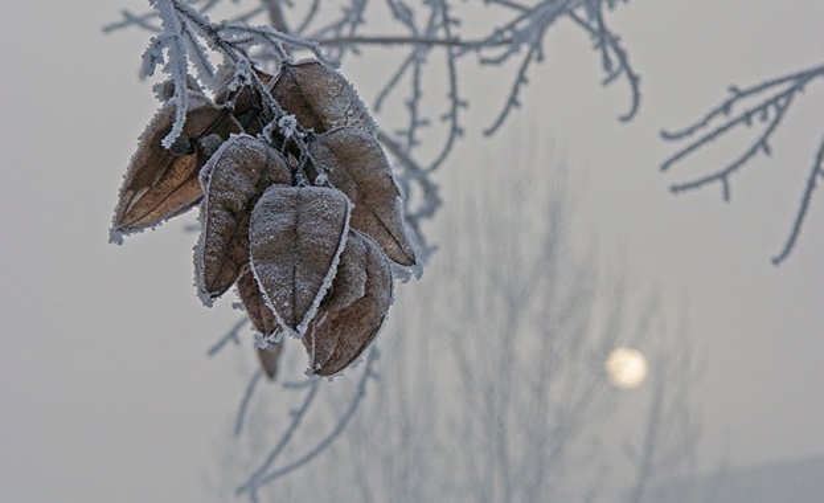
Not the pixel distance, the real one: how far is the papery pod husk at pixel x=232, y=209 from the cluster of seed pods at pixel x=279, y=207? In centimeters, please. My estimate is 1.3 cm.
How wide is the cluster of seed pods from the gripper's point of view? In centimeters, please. Something like 8.1 cm.
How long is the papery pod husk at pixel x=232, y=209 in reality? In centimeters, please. around 4.4 cm
